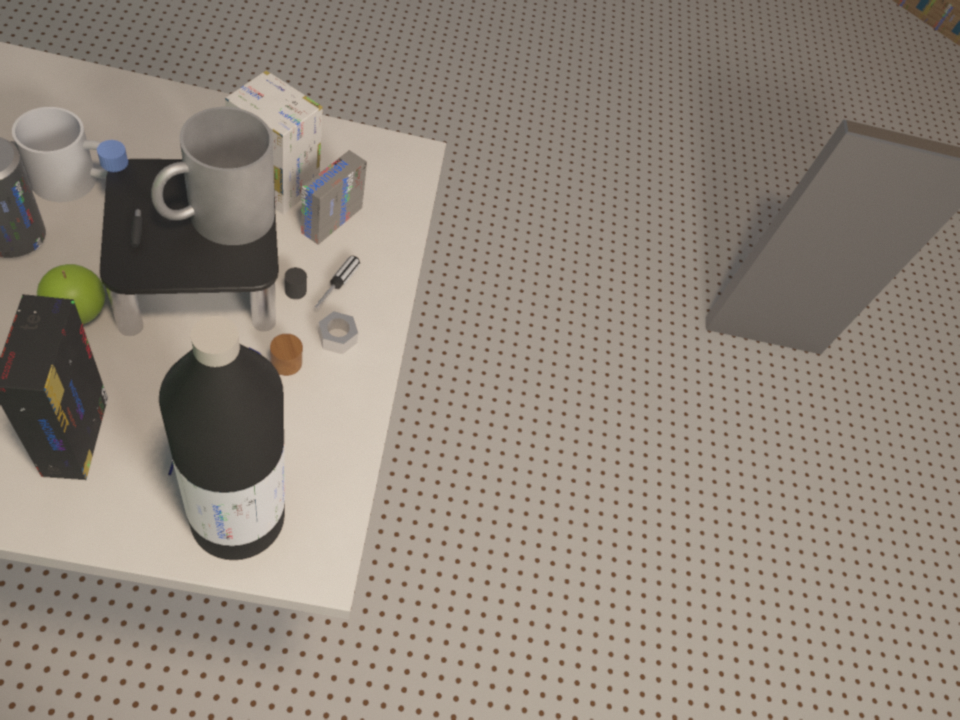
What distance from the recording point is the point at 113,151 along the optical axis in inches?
35.36

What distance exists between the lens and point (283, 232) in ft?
3.330

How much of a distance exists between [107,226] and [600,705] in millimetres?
1341

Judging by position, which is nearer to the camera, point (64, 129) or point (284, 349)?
point (284, 349)

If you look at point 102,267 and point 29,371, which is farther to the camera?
point 102,267

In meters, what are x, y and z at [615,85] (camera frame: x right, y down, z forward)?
(0.437, -0.884, 2.783)

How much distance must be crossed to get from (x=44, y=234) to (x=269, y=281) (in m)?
0.279

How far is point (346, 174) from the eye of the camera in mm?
974

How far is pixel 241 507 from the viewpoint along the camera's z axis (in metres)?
0.702

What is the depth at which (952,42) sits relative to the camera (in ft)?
10.816

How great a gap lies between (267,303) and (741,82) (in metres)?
2.462

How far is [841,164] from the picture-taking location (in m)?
1.786

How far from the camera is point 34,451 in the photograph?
0.763 meters

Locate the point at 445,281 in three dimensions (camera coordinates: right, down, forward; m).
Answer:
(-0.089, -0.203, 2.229)

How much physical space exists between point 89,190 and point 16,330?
1.146 feet

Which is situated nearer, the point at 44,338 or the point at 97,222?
the point at 44,338

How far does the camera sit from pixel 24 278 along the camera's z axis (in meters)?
0.918
